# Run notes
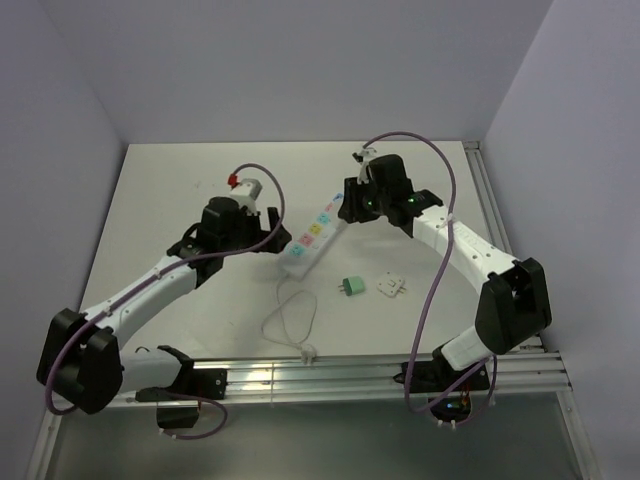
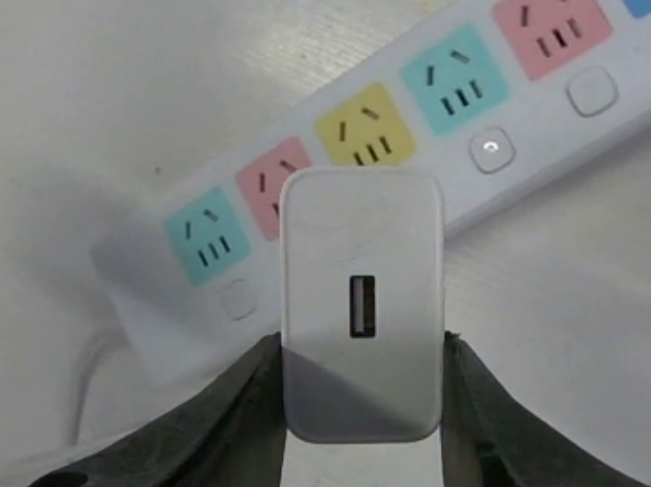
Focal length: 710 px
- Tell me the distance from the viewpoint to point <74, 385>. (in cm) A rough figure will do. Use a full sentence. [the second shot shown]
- The distance from the camera to point <74, 385> is 38 centimeters.
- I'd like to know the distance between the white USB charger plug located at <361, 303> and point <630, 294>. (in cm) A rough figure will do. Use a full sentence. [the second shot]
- As the crow flies, the white USB charger plug located at <361, 303> to point <630, 294> is 18 centimeters.
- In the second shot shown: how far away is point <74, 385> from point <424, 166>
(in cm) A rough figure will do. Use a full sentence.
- The distance separating point <424, 166> and point <74, 385> is roughly 23 centimeters.
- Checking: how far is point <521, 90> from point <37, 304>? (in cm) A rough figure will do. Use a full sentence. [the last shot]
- The 3D distance between point <521, 90> and point <37, 304> comes to 28 centimeters.
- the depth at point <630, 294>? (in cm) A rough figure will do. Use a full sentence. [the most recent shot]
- Point <630, 294> lies at roughly 27 centimeters from the camera.
